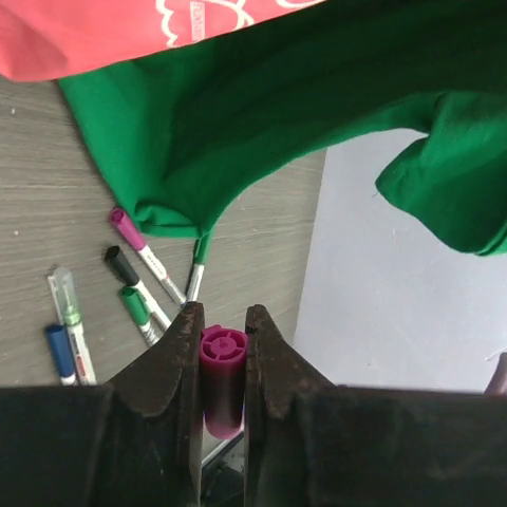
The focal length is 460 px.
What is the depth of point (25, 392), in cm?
3.4
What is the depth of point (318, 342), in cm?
83.4
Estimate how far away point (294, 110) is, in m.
0.320
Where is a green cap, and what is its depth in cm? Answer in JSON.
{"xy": [133, 301], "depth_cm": 37.1}
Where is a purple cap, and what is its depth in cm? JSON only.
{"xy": [120, 221], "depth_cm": 33.7}
